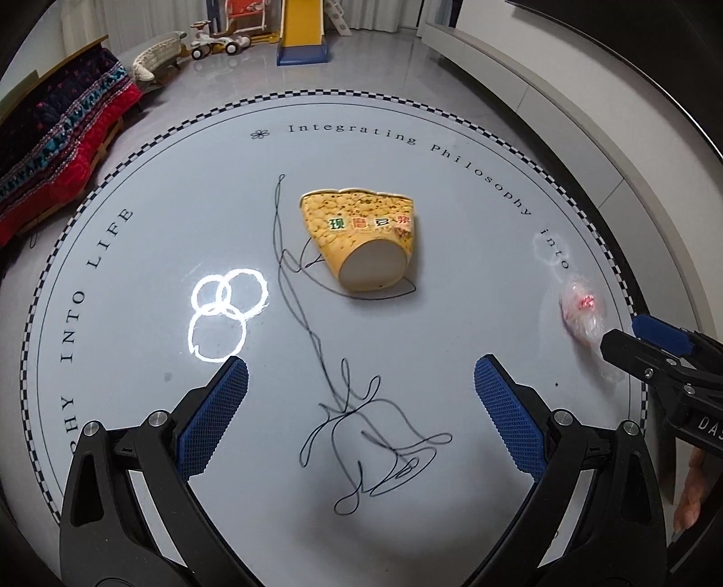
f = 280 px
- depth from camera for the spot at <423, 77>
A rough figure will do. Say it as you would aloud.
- One thousand four hundred eighty-one millimetres
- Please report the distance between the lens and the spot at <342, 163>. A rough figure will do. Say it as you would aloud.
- Two hundred eighty millimetres
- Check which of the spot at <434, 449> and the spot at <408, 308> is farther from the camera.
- The spot at <408, 308>
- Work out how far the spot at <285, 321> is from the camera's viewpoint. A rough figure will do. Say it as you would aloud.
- One hundred ninety-five millimetres
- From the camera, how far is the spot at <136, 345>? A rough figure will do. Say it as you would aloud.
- One hundred sixty-seven millimetres
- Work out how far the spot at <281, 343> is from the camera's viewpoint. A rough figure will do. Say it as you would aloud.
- One hundred eighty-seven millimetres
